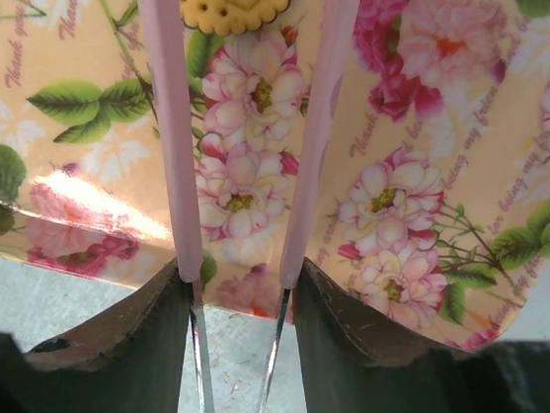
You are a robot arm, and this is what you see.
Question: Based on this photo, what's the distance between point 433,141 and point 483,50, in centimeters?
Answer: roughly 3.1 centimeters

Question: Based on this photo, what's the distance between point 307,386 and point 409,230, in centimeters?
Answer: roughly 7.1 centimeters

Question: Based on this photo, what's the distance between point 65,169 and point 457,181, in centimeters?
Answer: roughly 13.9 centimeters

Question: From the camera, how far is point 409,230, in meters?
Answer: roughly 0.159 meters

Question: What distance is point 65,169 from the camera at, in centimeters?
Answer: roughly 14.8 centimeters

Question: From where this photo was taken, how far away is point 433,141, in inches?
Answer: roughly 5.8 inches

